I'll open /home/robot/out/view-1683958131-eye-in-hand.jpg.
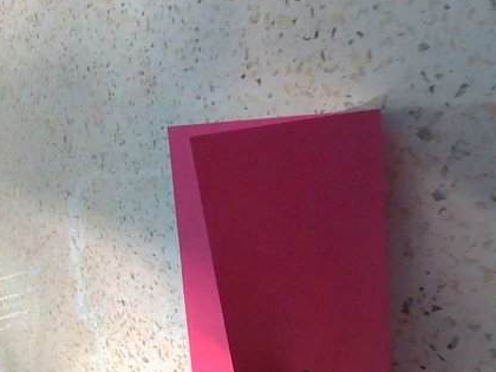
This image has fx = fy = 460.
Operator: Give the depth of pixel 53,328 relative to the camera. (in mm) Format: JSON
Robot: {"value_mm": 400}
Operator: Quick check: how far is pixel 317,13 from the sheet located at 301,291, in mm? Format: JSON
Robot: {"value_mm": 92}
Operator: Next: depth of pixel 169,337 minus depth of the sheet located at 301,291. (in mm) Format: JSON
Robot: {"value_mm": 146}
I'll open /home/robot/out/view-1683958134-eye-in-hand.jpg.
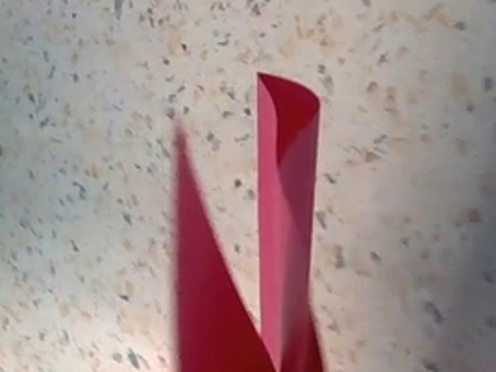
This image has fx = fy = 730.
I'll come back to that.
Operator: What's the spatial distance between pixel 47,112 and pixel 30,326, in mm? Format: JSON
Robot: {"value_mm": 63}
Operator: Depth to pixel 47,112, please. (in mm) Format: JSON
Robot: {"value_mm": 196}
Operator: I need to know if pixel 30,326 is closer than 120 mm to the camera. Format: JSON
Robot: {"value": false}
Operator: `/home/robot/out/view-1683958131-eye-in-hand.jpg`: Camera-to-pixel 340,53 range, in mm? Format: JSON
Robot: {"value_mm": 147}
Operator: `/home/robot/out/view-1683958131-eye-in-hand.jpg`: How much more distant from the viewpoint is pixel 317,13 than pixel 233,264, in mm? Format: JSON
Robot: {"value_mm": 58}
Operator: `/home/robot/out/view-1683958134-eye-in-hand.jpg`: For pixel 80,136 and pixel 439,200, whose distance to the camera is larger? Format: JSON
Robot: {"value": "pixel 80,136"}
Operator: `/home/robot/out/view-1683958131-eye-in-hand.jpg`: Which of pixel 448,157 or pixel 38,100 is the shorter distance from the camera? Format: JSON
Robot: {"value": "pixel 448,157"}
